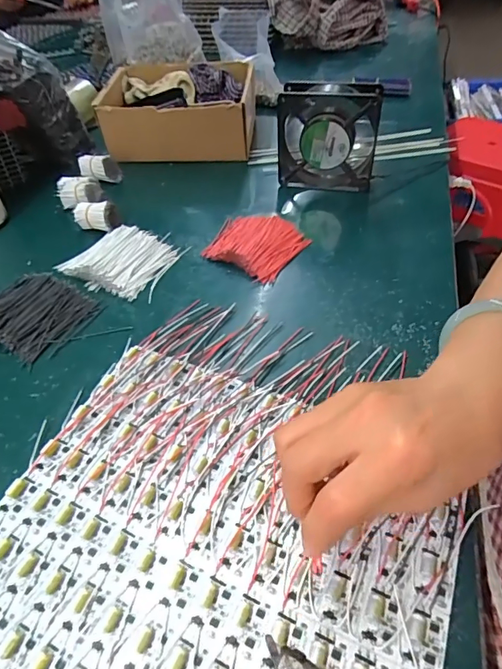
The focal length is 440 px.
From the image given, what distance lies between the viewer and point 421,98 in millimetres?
924

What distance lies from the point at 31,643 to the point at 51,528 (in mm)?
65

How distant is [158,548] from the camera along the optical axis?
284 mm

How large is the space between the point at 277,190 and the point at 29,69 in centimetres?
35.2

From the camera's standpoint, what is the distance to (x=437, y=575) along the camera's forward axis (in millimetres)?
267

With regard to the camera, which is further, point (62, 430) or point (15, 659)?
point (62, 430)

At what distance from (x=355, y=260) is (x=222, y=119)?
296 mm

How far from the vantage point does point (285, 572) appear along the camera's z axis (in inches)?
10.73

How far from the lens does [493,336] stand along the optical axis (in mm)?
283

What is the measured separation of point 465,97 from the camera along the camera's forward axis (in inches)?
67.05

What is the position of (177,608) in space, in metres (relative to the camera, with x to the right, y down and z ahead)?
(-0.043, 0.161, 0.262)

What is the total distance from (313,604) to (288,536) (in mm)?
40

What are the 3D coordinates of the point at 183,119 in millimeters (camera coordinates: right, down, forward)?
(-94, -298, 609)

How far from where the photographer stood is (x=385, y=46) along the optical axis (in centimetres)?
102.2

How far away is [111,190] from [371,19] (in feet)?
2.689

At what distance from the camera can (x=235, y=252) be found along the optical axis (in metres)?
0.482

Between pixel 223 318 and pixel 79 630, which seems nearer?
pixel 79 630

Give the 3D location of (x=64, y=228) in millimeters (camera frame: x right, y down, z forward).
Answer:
(-239, -135, 559)

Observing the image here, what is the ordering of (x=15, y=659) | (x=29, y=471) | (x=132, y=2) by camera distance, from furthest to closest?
1. (x=132, y=2)
2. (x=29, y=471)
3. (x=15, y=659)

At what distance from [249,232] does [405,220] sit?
0.616ft

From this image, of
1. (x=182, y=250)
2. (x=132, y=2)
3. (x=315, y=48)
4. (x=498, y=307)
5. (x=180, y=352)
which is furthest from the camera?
(x=315, y=48)

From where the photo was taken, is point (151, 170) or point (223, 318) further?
point (151, 170)

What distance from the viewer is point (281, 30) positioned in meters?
0.983
